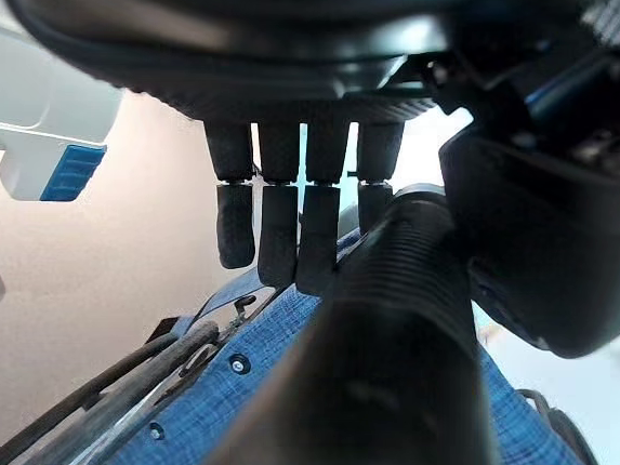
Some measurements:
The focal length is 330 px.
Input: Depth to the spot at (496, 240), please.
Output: 6.3 cm.
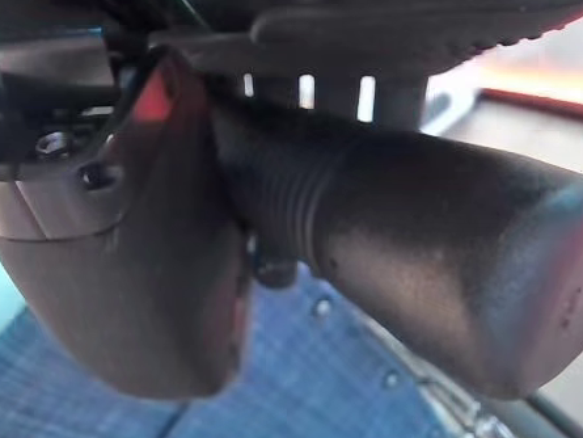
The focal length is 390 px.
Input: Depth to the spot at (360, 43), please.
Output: 6.1 cm.
